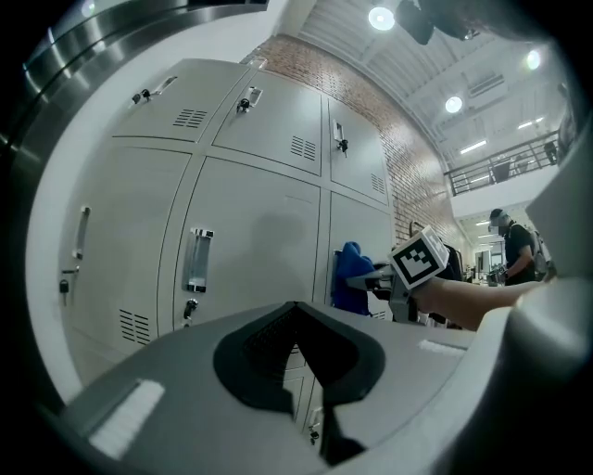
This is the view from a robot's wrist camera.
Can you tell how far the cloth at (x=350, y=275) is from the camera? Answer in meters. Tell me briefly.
Somewhere near 0.271 m.

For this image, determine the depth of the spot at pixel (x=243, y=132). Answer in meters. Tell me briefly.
It's 0.268 m away.

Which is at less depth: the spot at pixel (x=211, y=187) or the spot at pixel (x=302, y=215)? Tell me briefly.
I'd say the spot at pixel (x=211, y=187).

